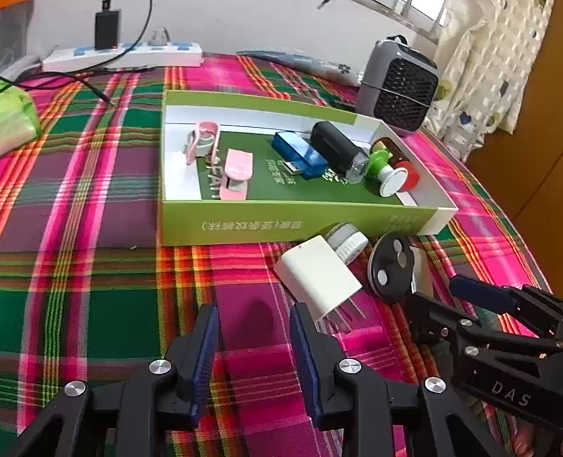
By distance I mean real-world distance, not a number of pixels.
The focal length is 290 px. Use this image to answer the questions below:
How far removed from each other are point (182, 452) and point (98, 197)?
159mm

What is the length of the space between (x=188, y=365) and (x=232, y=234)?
0.091 metres

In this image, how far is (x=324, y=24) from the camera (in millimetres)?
582

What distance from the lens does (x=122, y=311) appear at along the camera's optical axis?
120 mm

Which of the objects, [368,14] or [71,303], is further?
[368,14]

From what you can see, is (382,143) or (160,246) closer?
(160,246)

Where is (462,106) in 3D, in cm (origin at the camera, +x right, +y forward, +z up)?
(61.3, 75.8, 40.5)

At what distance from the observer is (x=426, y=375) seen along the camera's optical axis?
144 millimetres

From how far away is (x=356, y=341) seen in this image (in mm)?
149

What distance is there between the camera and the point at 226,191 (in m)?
0.181

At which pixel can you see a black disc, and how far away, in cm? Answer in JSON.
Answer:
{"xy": [391, 268], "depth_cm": 17.3}

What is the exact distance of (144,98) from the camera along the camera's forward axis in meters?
0.260

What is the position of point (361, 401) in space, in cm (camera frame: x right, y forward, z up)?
(2.2, 6.3, -4.5)

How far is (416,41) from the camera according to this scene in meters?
0.663

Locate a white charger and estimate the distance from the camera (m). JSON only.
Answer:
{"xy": [320, 277], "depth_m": 0.147}

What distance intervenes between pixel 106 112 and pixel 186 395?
275 millimetres

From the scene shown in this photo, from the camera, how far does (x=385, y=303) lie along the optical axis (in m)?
0.174

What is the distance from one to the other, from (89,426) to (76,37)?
0.710m

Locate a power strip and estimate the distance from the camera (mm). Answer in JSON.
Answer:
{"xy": [125, 61], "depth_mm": 322}

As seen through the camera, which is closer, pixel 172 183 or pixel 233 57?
pixel 172 183
